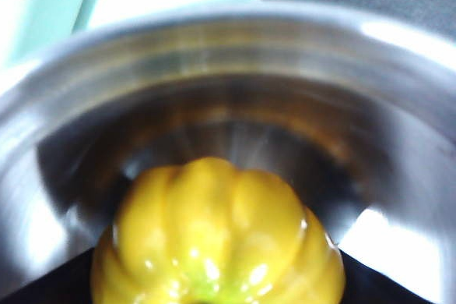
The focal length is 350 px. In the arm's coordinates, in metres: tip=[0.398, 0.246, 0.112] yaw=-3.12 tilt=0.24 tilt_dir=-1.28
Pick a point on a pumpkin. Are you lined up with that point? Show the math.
Pumpkin: pixel (217, 260)
Going straight down, the gripper lands at: (215, 258)
Offset right in the picture: about 0.002 m
Offset up in the picture: about 0.017 m
Picture right, in the arm's axes = (cos(yaw), sin(yaw)) = (cos(-3.12), sin(-3.12)) = (-1.000, -0.022)
Picture up, in the arm's axes = (-sin(yaw), cos(yaw)) = (0.022, -1.000)
Move = offset right * picture right + offset up * picture up = 0.002 * (-1.000, -0.022) + 0.017 * (0.022, -1.000) = (-0.002, -0.017) m
Target = tip + move = (0.398, 0.246) + (-0.002, -0.017) = (0.396, 0.229) m
Length of the move = sqrt((-0.002)^2 + (-0.017)^2) = 0.017 m
Lined up (within 0.02 m)? 0.017 < 0.02, so yes
